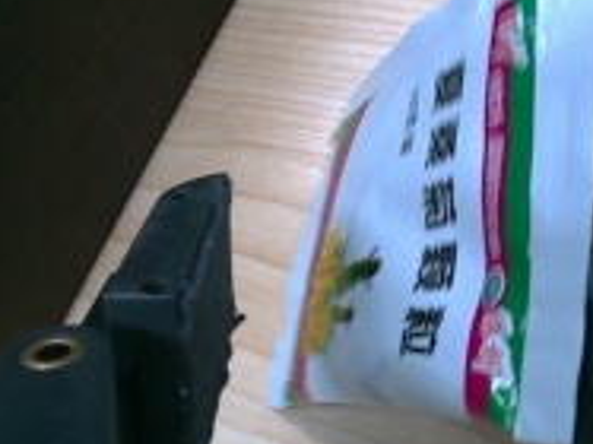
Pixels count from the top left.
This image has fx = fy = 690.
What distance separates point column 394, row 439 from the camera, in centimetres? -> It's roughly 13.1 centimetres from the lens.
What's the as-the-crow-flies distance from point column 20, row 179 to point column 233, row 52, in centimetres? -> About 6.5 centimetres apart.
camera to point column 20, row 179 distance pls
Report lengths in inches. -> 5.6 inches from the camera.
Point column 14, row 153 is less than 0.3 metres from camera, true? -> Yes.
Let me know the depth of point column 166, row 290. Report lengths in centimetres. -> 7.3 centimetres.
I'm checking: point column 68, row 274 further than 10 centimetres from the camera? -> Yes.
